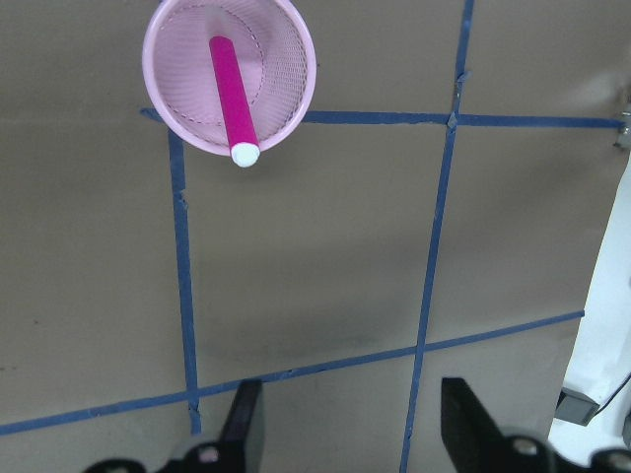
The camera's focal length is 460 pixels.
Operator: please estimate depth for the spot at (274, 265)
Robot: 40 cm or so.
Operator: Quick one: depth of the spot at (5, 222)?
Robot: The spot at (5, 222) sits about 31 cm away.
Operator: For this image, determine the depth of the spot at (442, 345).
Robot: 51 cm from the camera.
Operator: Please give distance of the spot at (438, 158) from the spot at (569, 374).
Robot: I get 53 cm.
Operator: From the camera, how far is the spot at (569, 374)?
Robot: It's roughly 75 cm from the lens.
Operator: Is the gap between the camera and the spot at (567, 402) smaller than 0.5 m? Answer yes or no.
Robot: No
